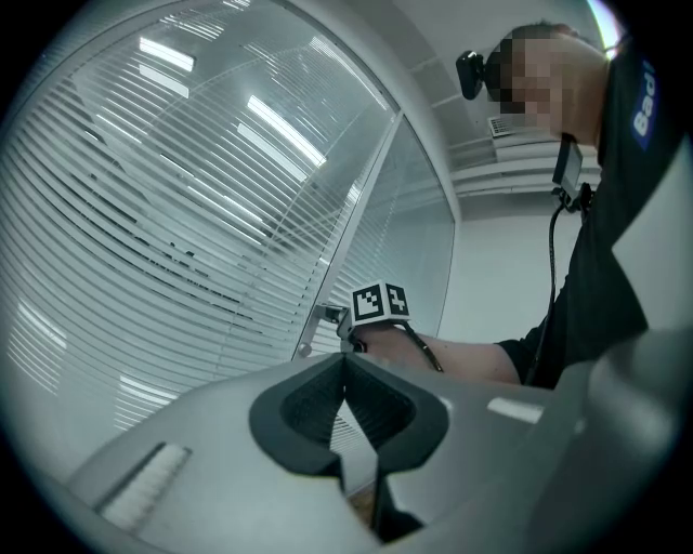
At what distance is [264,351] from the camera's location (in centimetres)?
33.2

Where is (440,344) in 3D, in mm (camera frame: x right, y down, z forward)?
(148, 109, 227)

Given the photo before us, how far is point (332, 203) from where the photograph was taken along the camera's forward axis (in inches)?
17.09

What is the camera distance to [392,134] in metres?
0.583

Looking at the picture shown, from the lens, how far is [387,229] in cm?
58.6

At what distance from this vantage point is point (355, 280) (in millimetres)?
495

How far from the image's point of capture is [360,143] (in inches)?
19.12

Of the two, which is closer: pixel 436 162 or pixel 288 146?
pixel 288 146

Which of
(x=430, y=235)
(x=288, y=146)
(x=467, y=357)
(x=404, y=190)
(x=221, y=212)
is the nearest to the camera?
(x=467, y=357)

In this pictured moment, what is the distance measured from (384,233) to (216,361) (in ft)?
2.023

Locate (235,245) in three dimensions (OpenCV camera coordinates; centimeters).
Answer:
(-22.2, -6.2, 28.9)

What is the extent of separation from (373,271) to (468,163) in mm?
1697

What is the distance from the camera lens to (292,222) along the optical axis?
0.367 m

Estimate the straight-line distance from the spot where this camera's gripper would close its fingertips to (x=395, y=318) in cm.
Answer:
14.2

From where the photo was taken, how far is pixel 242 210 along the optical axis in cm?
29.0

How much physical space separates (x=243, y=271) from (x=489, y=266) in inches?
56.47

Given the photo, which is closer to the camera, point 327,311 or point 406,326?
point 406,326

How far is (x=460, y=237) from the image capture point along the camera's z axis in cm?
121.1

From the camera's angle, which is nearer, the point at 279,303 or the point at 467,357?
the point at 467,357

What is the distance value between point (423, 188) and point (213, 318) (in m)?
1.035

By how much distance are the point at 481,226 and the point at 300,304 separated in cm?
157.9

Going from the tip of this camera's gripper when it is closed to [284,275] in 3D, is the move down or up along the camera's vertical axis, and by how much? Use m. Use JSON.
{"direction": "up", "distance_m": 0.054}

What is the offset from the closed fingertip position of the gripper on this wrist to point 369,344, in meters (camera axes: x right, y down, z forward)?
(0.031, 0.061, 0.148)

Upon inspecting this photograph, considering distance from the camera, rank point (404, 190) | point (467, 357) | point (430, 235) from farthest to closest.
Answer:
1. point (430, 235)
2. point (404, 190)
3. point (467, 357)

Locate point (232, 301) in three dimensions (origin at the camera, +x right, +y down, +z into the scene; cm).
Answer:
(-22.9, 5.1, 28.8)

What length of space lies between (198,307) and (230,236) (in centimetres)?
15.1

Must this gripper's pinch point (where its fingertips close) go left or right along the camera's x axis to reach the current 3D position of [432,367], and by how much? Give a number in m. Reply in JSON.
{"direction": "right", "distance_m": 0.119}
